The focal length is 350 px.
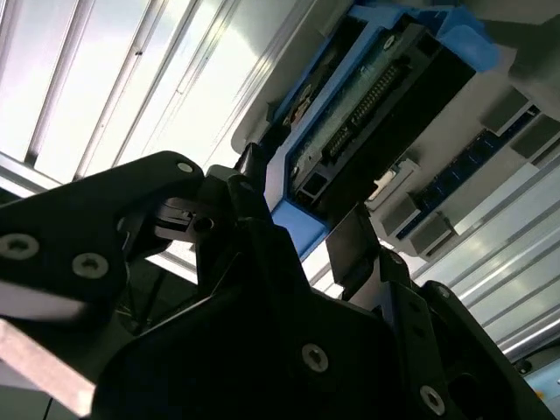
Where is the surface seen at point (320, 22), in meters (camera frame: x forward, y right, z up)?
(0.228, 0.028, 0.123)

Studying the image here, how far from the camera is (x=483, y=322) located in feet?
1.280

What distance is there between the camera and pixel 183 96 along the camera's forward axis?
26.3cm

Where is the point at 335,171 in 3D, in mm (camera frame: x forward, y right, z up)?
(121, 20, 13)

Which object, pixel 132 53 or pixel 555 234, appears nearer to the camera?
pixel 132 53

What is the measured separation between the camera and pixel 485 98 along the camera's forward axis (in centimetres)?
25.0

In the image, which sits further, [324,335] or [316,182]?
[316,182]

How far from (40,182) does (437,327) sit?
0.331 meters

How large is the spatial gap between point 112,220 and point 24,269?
21mm

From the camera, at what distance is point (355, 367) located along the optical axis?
2.95 inches

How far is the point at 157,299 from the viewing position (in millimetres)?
1317

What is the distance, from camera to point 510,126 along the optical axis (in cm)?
24.1

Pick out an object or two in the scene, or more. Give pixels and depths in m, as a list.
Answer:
- disk (367,97): 0.111 m

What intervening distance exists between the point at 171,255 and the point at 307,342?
0.300 m

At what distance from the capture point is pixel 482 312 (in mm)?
381

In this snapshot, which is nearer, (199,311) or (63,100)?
(199,311)

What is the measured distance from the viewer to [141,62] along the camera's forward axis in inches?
9.85
